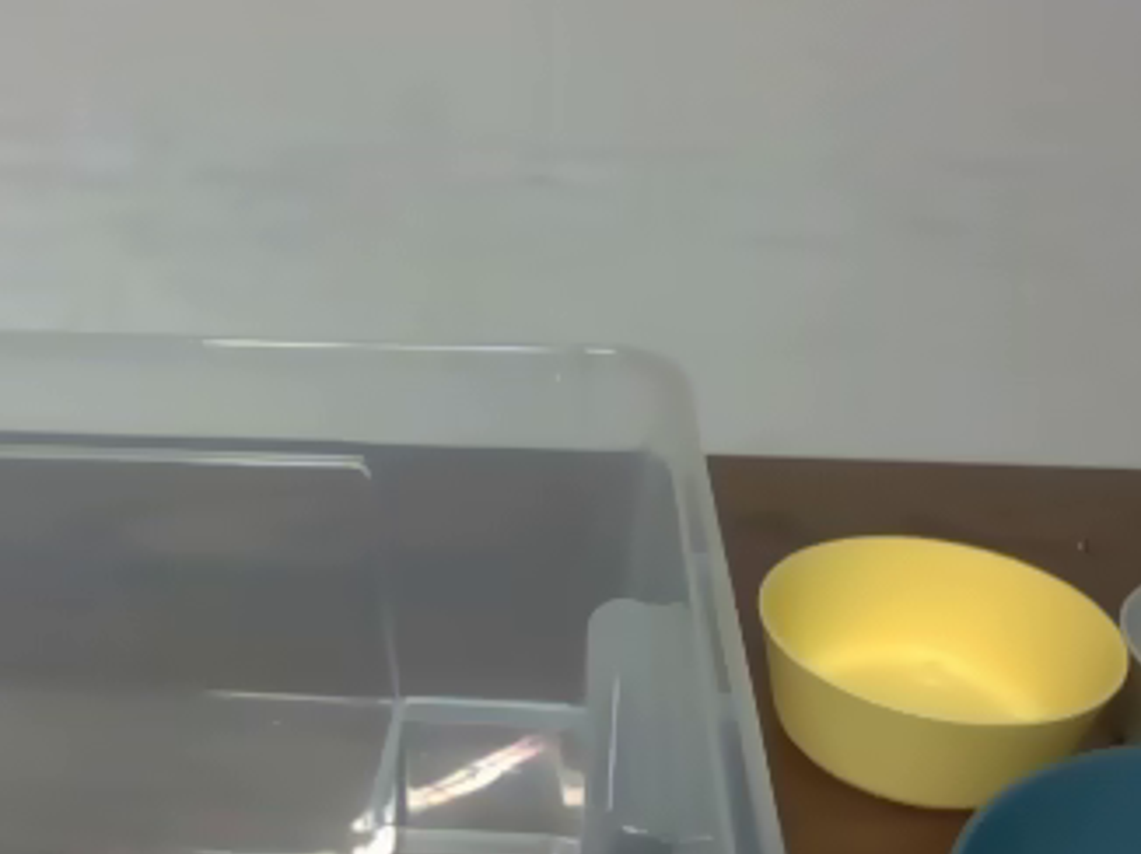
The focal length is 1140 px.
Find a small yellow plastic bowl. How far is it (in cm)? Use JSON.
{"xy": [943, 652], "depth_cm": 44.3}
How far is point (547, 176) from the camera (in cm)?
52.0
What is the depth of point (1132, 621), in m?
0.43
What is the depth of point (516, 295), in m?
0.55
